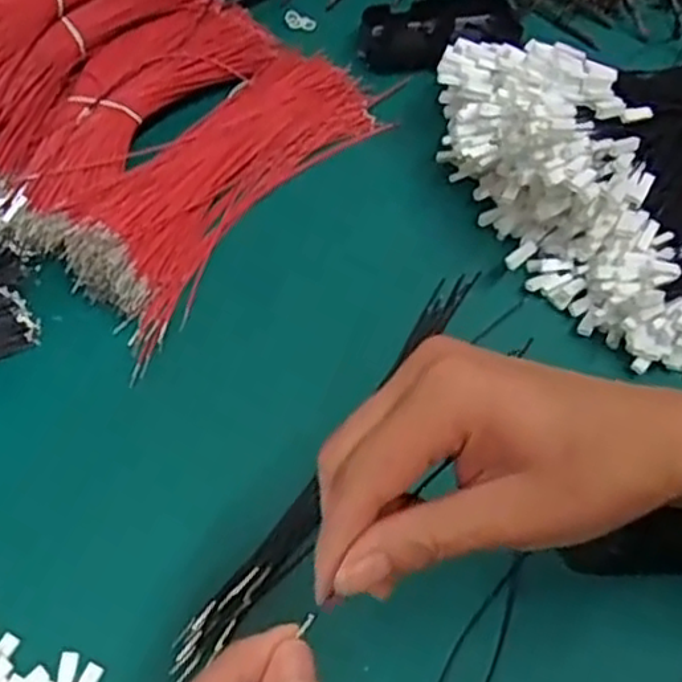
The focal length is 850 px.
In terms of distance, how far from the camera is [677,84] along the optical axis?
1.702 ft

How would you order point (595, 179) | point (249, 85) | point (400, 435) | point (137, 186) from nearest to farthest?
point (400, 435)
point (595, 179)
point (137, 186)
point (249, 85)

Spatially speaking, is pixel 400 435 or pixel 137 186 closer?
pixel 400 435

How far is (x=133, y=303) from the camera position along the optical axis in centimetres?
47.0

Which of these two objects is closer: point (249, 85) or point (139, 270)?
point (139, 270)

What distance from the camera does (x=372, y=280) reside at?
50.2cm

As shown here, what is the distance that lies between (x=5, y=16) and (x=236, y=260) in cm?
19.4

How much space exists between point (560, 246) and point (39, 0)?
0.339 metres

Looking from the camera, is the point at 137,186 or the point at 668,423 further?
the point at 137,186

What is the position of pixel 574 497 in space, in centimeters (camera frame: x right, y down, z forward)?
(7.2, 4.8, 26.8)

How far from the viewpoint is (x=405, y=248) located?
50.3 centimetres

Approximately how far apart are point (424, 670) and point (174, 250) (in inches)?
10.35

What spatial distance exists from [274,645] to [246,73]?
42.2 cm

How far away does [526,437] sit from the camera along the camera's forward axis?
0.260m

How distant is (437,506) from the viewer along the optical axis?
27.0 centimetres

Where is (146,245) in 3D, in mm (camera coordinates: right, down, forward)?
(-114, -56, 491)

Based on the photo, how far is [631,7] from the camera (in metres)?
0.633

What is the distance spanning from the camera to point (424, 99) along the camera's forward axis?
1.848ft

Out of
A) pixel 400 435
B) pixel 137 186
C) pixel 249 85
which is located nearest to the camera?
pixel 400 435

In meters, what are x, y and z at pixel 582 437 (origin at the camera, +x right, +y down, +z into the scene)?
(0.074, 0.029, 0.265)

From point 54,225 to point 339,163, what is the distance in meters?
0.182

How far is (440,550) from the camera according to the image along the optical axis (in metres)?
0.270

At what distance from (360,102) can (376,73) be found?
0.118ft
